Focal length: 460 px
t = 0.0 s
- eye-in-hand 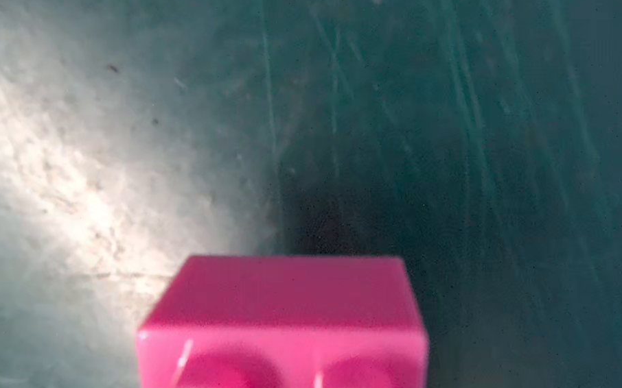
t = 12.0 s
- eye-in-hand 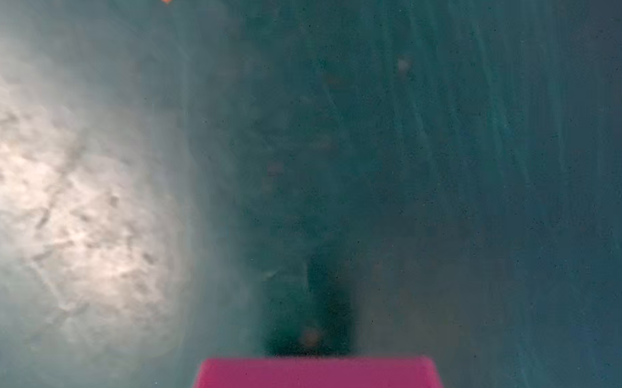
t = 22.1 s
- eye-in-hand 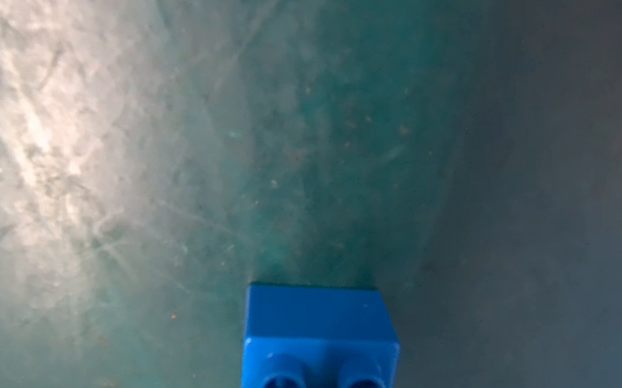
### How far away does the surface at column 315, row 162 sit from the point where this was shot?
approx. 99 mm

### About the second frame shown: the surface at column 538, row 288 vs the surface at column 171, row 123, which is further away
the surface at column 538, row 288

